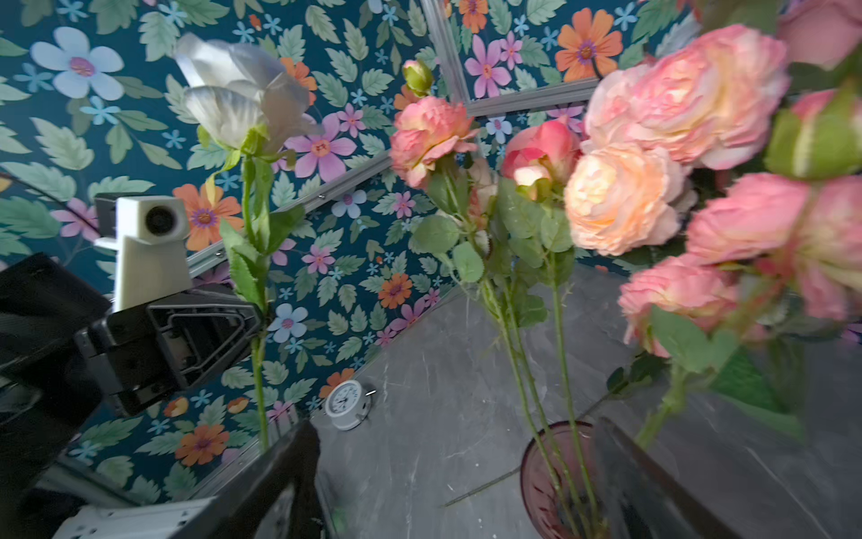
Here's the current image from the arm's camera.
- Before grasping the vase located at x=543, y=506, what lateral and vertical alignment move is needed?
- Needs 8.5 cm to the right and 20.8 cm down to point at the vase located at x=543, y=506.
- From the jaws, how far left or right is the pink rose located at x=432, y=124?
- From here, 1.1 cm to the left.
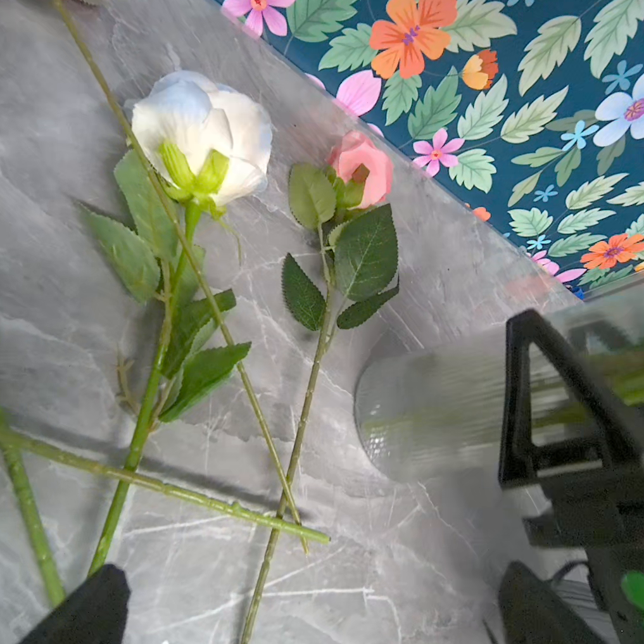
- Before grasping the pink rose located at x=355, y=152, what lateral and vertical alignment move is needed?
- Needs 2.6 cm to the right and 6.4 cm up to point at the pink rose located at x=355, y=152.
